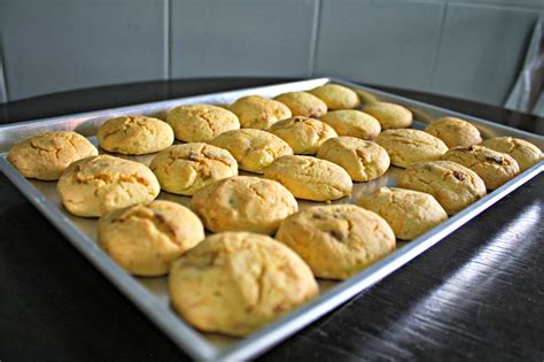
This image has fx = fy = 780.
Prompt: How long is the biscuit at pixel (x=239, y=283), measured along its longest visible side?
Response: about 68 millimetres

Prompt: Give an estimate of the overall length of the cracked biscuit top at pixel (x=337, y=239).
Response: about 64 millimetres

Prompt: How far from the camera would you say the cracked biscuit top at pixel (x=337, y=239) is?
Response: about 415 millimetres

